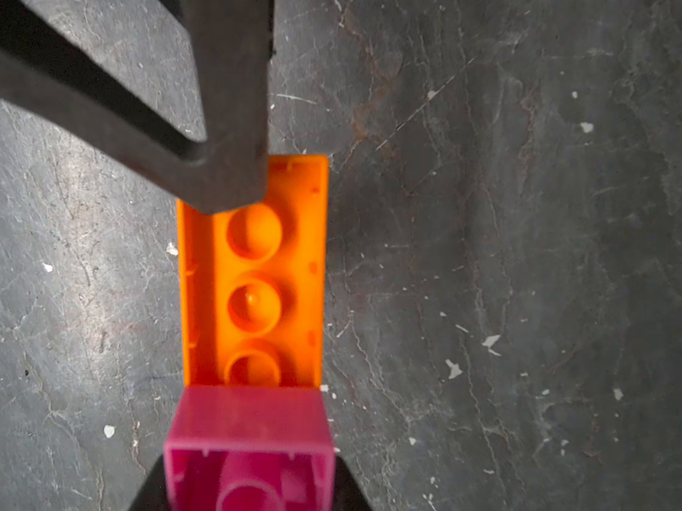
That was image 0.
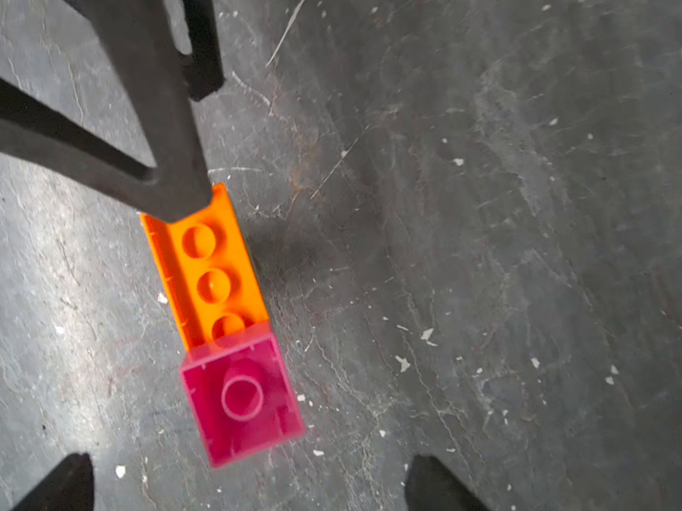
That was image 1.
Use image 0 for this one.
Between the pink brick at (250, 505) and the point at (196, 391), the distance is 2.4 cm.
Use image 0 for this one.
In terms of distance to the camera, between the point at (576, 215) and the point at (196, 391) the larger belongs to the point at (576, 215).
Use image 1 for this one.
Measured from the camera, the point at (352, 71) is 27.7 cm away.
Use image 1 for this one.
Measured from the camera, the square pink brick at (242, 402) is 12.8 cm away.
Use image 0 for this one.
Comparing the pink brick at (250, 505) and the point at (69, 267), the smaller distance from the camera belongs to the pink brick at (250, 505).
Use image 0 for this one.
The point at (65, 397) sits 21.4 cm from the camera.
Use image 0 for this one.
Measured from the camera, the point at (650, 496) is 27.9 cm away.
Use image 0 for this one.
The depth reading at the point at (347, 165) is 21.3 cm.
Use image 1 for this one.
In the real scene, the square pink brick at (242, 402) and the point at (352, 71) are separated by 22.3 cm, point to point.
